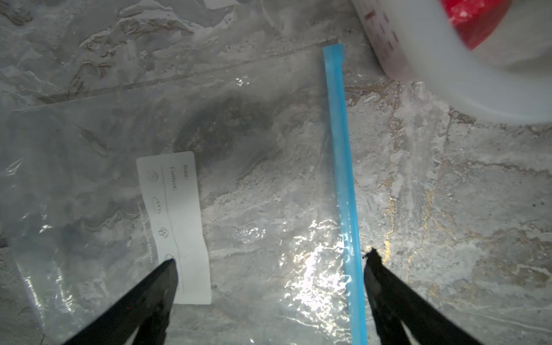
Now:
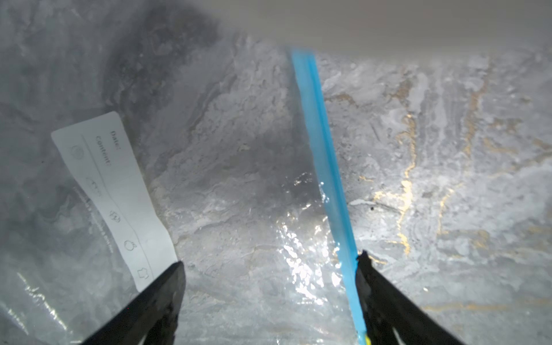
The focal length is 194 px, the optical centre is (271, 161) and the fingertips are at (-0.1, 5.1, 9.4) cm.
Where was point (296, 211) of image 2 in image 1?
[311, 252]
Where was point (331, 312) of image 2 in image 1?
[332, 335]
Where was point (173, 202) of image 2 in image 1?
[211, 230]
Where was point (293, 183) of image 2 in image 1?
[310, 230]
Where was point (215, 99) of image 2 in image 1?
[262, 162]
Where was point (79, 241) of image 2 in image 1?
[114, 252]
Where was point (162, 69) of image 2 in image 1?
[228, 135]
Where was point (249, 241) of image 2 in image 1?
[268, 271]
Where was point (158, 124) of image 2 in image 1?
[215, 170]
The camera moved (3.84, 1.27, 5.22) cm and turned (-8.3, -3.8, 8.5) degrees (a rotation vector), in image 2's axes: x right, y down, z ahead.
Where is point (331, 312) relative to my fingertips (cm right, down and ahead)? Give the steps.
Match in image 1: (332, 335)
Lens distortion: small, but non-square pixels can throw off triangulation
Estimated depth ≈ 14.3 cm
Right of the camera ≈ 4.4 cm
Down from the camera ≈ 10.5 cm
From the fingertips = (right, down, depth) - fingertips = (4.4, 10.5, 14.3) - (-0.1, 5.1, 9.4) = (4.5, 5.4, 4.9) cm
Is that point where the fingertips would close? no
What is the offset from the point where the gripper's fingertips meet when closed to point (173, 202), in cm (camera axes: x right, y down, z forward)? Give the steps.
Match in image 1: (211, 230)
Lens distortion: small
Corrected for the turn = (211, 230) rotated by (8.3, 3.8, -8.5) degrees = (235, 206)
Disparity in x = 235 - 173 = 62 px
Pixels from centre = 235 - 271 = -36 px
Depth = (focal length × move right - pixels from centre × move ahead) / disparity = (194 × 3.84 - (-36) × 5.22) / 62 = (744.96 - (-187.92)) / 62 = 932.88 / 62 = 15.0 cm
Right of the camera ≈ -7.6 cm
Down from the camera ≈ 3.0 cm
From the fingertips = (right, down, depth) - fingertips = (-7.6, 3.0, 15.0) - (-0.1, 5.1, 9.4) = (-7.5, -2.1, 5.6) cm
Is that point where the fingertips would close? no
